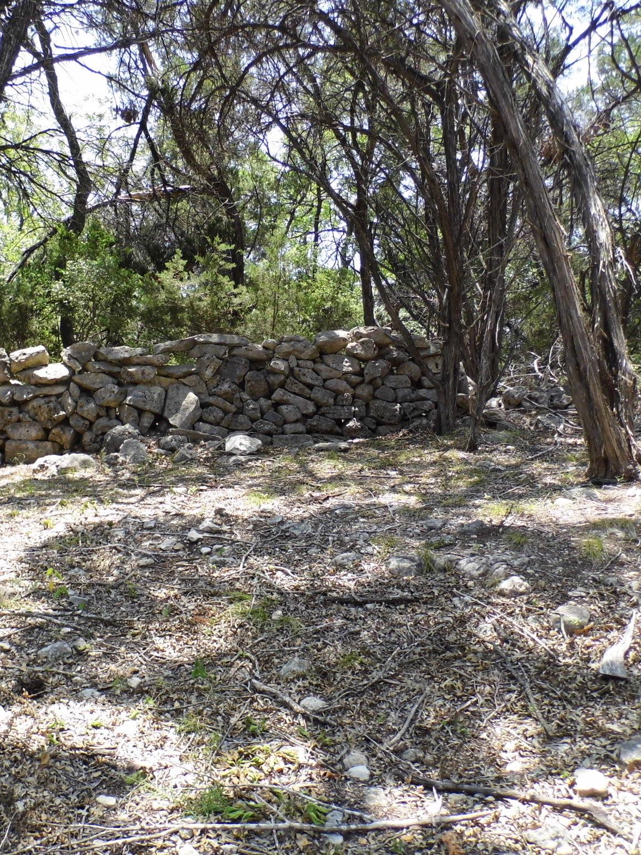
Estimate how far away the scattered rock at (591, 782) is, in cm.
262.0
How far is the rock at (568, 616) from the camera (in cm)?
370.0
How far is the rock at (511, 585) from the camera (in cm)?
414.0
